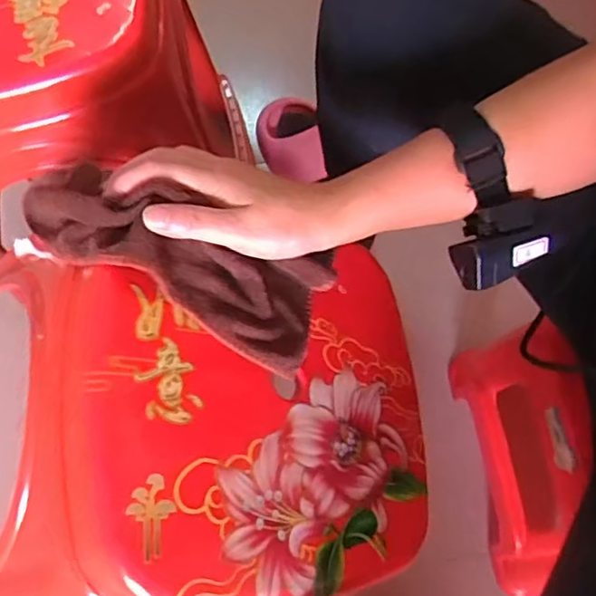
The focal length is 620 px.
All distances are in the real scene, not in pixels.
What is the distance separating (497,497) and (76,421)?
0.550 m

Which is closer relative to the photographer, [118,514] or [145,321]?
[118,514]

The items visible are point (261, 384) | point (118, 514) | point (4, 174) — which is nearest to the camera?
point (118, 514)

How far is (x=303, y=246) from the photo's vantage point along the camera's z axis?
367 millimetres

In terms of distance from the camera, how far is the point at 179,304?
0.367 meters

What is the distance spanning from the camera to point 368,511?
0.410m

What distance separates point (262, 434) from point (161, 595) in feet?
0.352

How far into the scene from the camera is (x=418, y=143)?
37.9 cm

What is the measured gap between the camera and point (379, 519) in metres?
0.415

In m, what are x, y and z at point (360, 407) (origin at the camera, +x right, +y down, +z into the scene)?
(0.045, 0.078, 0.442)

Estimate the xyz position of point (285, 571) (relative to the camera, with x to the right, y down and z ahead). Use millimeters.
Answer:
(-7, 156, 353)

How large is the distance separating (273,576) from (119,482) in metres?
0.104

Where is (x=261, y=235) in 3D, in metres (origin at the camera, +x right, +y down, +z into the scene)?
(-0.021, -0.036, 0.356)

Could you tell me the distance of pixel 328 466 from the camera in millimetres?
402

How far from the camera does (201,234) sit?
13.83 inches

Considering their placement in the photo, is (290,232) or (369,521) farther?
(369,521)

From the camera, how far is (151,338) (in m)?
0.352

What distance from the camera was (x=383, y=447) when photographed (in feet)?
1.445

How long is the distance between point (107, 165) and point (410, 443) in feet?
1.193

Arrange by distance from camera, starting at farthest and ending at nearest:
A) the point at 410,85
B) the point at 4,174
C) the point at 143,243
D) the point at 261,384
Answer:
the point at 4,174 → the point at 410,85 → the point at 261,384 → the point at 143,243

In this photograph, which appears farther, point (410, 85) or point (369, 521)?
point (410, 85)

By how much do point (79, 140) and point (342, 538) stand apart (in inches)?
15.24

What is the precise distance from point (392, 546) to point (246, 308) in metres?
0.185
